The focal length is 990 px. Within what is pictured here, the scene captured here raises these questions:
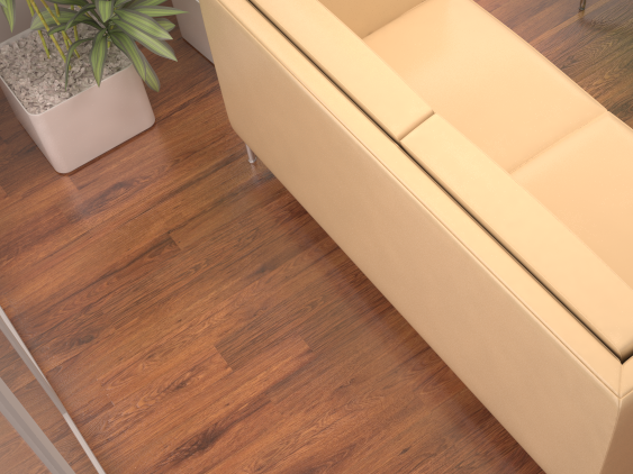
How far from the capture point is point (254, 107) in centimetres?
317

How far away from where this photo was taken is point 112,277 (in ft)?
11.2

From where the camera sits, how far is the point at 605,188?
288 cm

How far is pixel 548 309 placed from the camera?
222cm

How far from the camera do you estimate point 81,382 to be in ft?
10.4

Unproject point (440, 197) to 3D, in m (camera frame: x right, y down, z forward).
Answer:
(0.30, -0.10, 2.44)

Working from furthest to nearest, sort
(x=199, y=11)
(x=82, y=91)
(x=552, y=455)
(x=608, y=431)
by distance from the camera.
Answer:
(x=199, y=11), (x=82, y=91), (x=552, y=455), (x=608, y=431)

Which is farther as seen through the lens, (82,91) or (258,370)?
(82,91)

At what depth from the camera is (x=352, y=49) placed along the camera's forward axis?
2737mm

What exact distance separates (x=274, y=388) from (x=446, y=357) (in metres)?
0.58

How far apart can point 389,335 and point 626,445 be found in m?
1.02

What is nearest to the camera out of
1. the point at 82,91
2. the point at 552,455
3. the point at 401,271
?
the point at 552,455

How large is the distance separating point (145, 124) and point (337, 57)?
4.15 ft

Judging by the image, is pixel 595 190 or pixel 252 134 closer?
pixel 595 190

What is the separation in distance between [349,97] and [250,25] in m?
0.40

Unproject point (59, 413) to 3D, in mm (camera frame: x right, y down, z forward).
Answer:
(-670, 460, 2554)

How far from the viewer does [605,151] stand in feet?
9.74

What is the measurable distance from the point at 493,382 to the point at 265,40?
113cm

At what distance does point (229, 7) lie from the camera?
2.95m

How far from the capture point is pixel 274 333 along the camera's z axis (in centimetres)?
321

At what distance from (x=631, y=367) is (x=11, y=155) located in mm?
2568

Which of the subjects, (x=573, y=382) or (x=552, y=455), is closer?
(x=573, y=382)

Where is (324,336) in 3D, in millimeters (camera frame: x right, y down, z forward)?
(25, 320, 3177)
